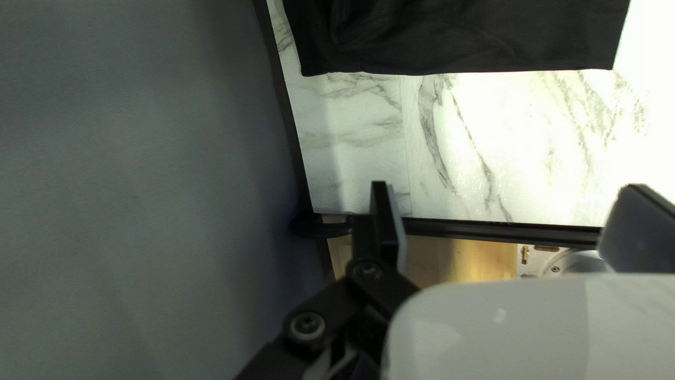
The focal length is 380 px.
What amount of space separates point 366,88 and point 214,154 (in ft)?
0.660

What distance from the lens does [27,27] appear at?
0.890 feet

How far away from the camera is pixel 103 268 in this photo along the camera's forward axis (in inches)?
12.94

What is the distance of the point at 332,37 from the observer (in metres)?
0.444

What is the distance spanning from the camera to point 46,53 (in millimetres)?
283

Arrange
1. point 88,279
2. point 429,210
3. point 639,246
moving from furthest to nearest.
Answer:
point 429,210, point 88,279, point 639,246

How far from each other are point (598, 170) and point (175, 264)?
46.9cm

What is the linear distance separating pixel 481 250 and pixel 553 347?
19.48 inches

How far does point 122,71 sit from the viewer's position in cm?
33.4

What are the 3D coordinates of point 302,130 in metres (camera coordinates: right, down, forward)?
(-0.052, -0.097, 0.538)

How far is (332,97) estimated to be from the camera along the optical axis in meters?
0.497

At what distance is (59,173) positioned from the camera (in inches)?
11.60

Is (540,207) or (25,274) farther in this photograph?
(540,207)

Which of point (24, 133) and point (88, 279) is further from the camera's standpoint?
point (88, 279)

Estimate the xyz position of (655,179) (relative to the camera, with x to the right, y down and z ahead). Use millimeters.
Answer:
(335, -21, 402)

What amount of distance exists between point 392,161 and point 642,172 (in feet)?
0.897

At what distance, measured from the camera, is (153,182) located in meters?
0.368

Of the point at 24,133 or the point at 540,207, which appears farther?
the point at 540,207

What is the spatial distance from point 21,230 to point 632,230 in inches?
14.23

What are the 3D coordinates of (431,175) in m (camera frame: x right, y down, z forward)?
(0.121, -0.031, 0.498)

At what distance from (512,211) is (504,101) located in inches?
5.53

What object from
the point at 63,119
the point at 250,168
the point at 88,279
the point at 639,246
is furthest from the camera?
the point at 250,168

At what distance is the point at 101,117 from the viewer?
0.320 meters
